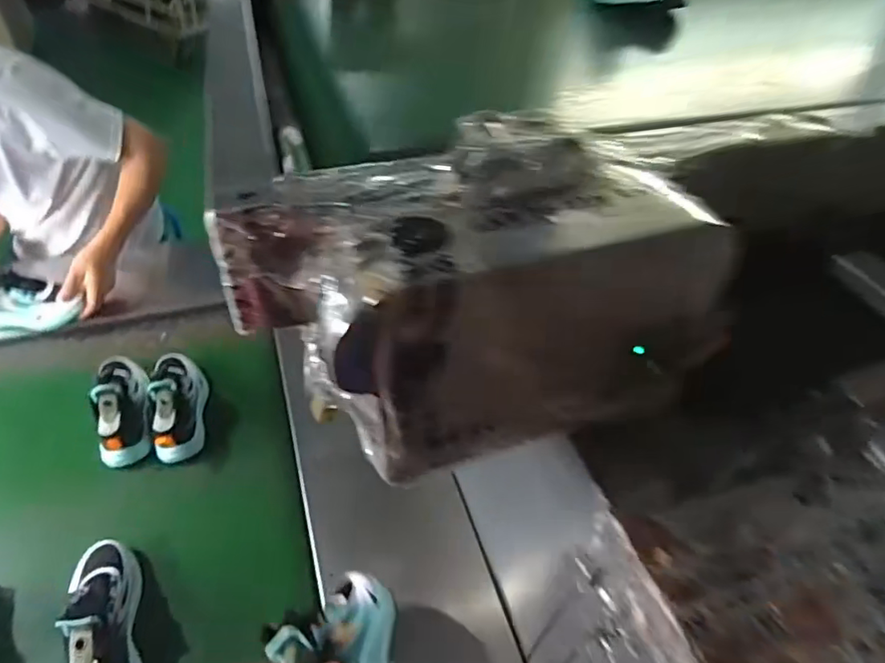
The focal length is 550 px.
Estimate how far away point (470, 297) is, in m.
0.33
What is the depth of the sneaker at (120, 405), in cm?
93.5
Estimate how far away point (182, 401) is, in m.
0.91
